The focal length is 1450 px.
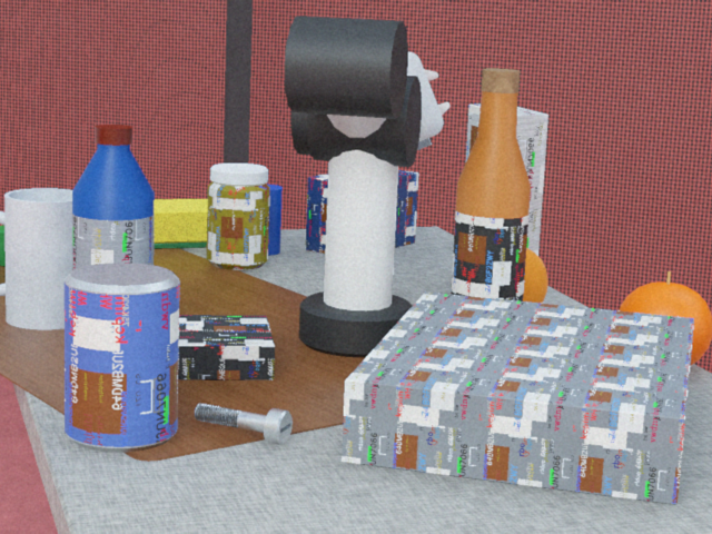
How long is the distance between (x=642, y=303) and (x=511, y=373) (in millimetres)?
242

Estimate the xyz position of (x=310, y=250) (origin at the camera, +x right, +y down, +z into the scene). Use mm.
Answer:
(-49, -17, 1570)

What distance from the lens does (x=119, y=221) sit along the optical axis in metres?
1.146

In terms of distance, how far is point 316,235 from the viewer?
156.2 cm

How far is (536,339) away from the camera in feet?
3.392

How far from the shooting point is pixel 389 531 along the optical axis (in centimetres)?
83.0

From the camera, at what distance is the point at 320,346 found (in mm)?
1173

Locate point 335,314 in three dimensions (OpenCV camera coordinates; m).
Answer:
(-0.016, 0.038, 1.165)

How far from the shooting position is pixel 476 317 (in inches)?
42.87

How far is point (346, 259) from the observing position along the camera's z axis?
3.842 feet

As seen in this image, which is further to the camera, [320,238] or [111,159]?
[320,238]

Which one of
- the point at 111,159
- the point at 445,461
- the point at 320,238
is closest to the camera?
the point at 445,461

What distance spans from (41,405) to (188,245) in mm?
545

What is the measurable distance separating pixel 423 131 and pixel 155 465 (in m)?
0.539

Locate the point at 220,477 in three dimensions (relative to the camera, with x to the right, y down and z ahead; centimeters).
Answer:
(-8.4, 13.1, 90.0)

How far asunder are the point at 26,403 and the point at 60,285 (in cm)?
18.0

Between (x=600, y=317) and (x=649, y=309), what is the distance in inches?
2.41

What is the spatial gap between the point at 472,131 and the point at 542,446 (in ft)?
1.939

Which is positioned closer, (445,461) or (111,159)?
(445,461)

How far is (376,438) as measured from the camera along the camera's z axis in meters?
0.923

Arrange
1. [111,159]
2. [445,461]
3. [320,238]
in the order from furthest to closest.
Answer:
1. [320,238]
2. [111,159]
3. [445,461]

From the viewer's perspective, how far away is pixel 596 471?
0.892 meters
